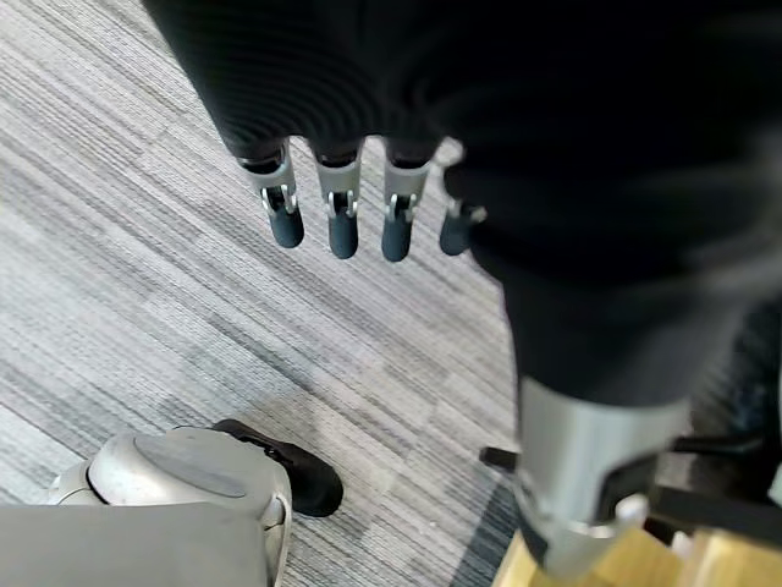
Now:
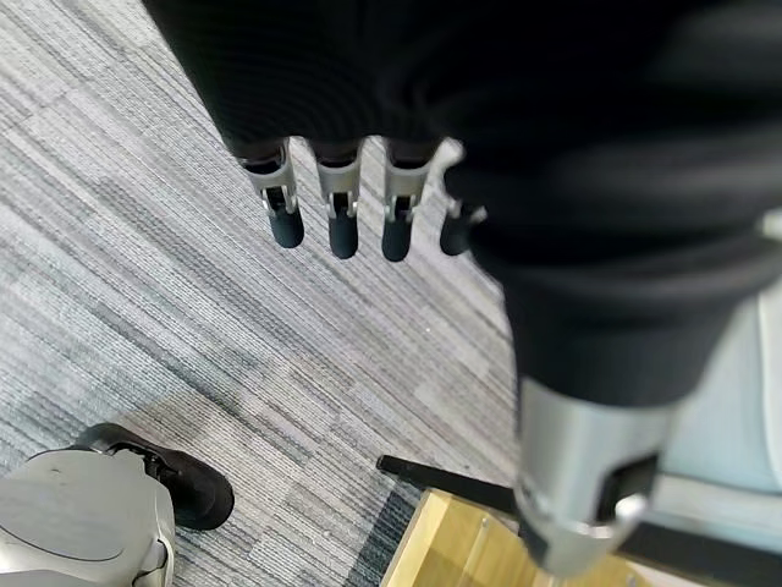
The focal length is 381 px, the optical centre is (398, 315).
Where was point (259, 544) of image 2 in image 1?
[369, 532]
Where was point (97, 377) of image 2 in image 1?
[217, 379]
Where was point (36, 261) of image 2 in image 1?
[160, 281]
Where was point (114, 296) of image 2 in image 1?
[224, 306]
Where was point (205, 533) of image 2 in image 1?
[320, 520]
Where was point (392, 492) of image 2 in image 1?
[498, 484]
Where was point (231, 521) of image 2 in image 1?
[342, 509]
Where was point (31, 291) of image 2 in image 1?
[159, 308]
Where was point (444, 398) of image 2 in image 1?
hidden
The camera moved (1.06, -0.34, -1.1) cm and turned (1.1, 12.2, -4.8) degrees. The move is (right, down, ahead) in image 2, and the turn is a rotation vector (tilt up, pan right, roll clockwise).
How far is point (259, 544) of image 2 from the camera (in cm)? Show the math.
Same point in image 1: (369, 532)
Lens distortion: small
Without the rotation = (369, 532) rotated by (-1.1, -12.2, 4.8) degrees = (264, 545)
Parallax in x = 264 - 259 = 5 px, too small to triangulate
Depth: about 47.3 cm
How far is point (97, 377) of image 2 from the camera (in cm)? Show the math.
Same point in image 1: (217, 379)
Lens distortion: small
Without the rotation = (217, 379) rotated by (-1.1, -12.2, 4.8) degrees = (98, 375)
Parallax in y = 375 - 377 = -2 px, too small to triangulate
Depth: about 43.4 cm
